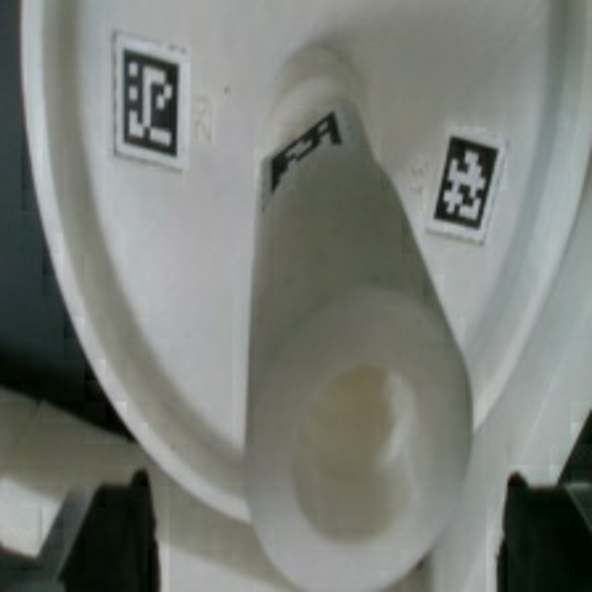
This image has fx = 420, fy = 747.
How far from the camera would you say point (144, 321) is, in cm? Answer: 18.3
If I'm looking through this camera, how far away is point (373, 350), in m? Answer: 0.074
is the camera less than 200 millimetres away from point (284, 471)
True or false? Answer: true
